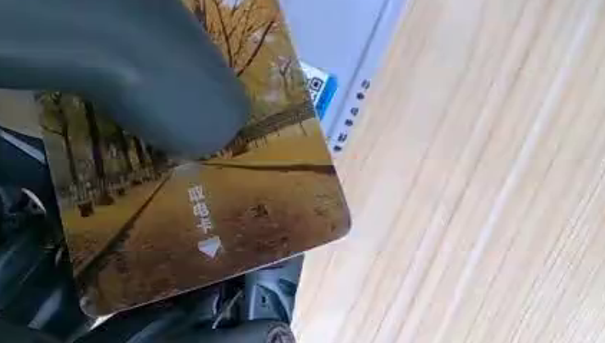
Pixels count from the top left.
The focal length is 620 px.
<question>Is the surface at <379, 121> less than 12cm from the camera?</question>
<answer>no</answer>
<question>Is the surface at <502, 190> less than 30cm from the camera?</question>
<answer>yes</answer>
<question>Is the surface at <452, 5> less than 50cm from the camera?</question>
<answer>yes</answer>
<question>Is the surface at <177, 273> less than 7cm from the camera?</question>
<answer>no</answer>
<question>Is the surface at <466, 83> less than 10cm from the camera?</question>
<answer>no</answer>
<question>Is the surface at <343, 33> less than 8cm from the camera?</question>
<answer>no</answer>
